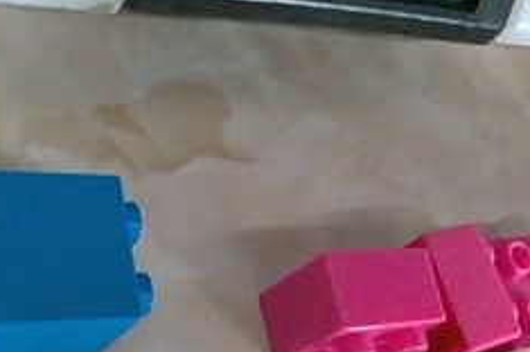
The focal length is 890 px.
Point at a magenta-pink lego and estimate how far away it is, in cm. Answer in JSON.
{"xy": [357, 308], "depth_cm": 20.2}
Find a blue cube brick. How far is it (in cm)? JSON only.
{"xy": [21, 256], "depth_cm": 16.8}
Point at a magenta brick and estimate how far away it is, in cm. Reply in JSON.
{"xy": [481, 319], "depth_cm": 21.9}
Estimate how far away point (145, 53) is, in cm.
23.8
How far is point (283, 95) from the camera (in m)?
0.256
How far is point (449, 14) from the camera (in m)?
0.251
